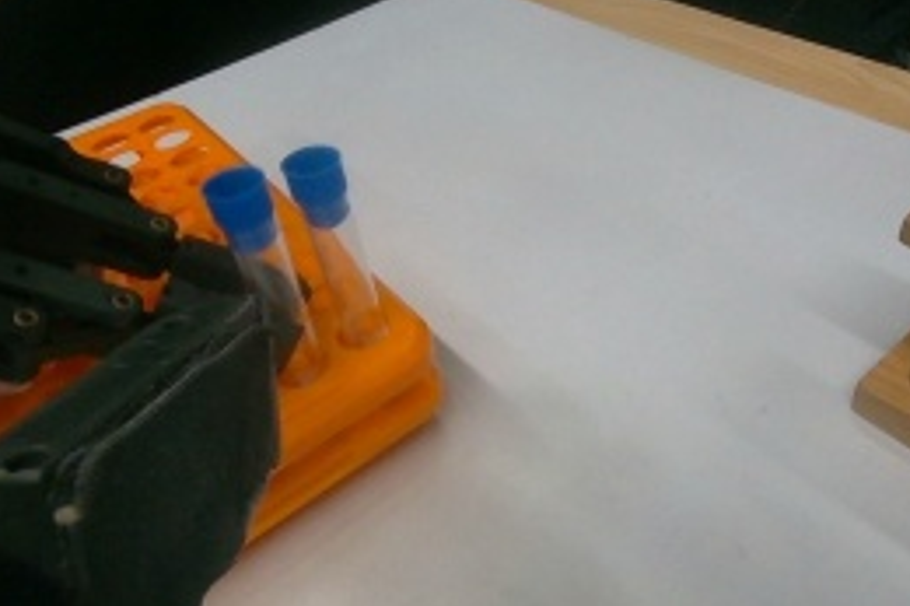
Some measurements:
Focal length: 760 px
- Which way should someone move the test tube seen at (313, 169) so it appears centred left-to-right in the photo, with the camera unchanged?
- Right.
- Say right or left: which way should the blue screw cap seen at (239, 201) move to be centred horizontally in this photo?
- Right.
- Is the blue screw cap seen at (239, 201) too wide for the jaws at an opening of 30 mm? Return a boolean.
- False
